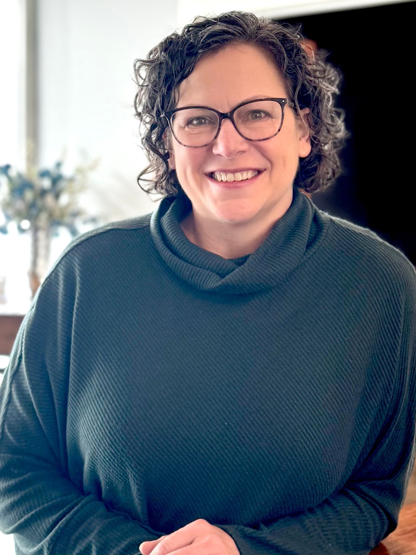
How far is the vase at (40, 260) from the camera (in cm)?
326.4
